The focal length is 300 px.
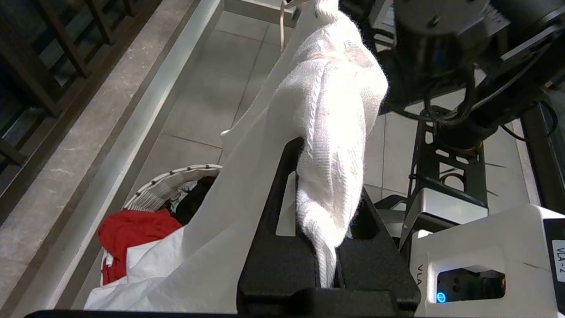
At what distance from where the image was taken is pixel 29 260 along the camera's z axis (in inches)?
23.61

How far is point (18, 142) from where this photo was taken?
65.9 centimetres

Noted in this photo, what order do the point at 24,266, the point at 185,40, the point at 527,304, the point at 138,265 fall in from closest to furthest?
1. the point at 527,304
2. the point at 138,265
3. the point at 24,266
4. the point at 185,40

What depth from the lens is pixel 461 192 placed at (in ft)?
1.878

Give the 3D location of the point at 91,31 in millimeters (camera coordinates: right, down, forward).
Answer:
(-516, -345, 818)

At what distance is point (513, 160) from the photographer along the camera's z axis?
1.273m

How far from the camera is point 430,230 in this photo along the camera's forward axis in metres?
0.535

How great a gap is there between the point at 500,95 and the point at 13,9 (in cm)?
89.9

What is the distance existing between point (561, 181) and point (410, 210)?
963mm

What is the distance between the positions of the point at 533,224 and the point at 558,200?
109.5 centimetres

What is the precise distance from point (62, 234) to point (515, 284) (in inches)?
33.27

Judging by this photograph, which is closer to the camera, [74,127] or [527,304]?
[527,304]

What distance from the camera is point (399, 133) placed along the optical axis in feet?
4.067

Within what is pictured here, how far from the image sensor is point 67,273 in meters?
0.772

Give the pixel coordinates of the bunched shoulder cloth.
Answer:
(331, 106)

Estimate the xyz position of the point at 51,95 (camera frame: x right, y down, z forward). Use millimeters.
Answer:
(-536, -148, 703)

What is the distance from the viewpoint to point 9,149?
1.968 feet

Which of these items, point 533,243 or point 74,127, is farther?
point 74,127
